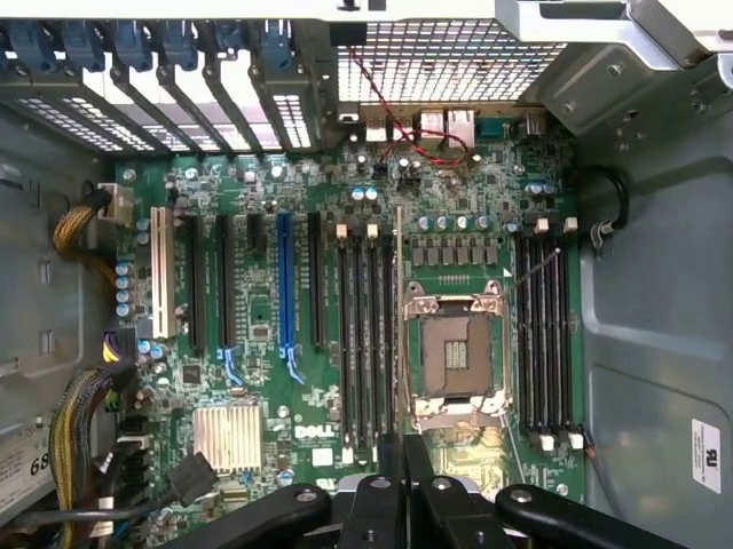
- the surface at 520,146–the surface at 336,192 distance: 5.3 inches
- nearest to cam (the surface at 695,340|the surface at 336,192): the surface at 695,340
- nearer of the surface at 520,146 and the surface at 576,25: the surface at 576,25
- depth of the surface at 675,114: 8.4 inches
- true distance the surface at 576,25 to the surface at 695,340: 6.2 inches
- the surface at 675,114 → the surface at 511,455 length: 9.2 inches
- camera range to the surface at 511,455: 12.5 inches
